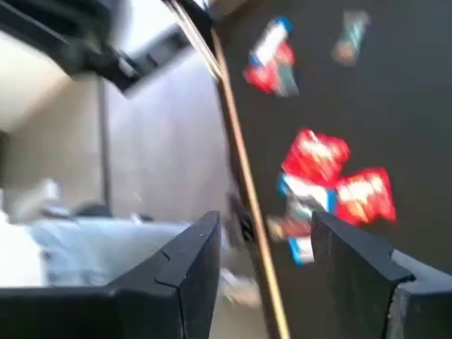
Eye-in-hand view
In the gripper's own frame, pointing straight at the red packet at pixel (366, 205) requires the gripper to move down.
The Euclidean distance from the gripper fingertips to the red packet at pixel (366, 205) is 333 mm.
